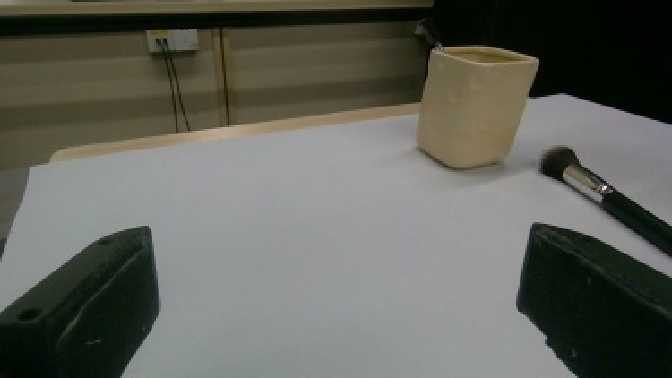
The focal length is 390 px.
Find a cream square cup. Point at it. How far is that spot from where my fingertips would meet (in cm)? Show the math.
Where the fingertips would meet: pixel (332, 241), depth ≈ 11.4 cm
Cream square cup: pixel (473, 106), depth ≈ 36.6 cm
Forward = object depth - fingertip depth = 36.6 - 11.4 = 25.2 cm
Right of the fingertips ≈ 15.5 cm
Down from the fingertips ≈ -11.0 cm
Straight-line distance = √(forward² + right² + down²) = √(25.2² + 15.5² + (-11.0)²) = 31.6 cm
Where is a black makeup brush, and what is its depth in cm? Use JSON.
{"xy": [615, 199], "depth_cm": 33.3}
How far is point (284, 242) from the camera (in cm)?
30.0
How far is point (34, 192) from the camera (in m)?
0.361
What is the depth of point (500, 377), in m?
0.205
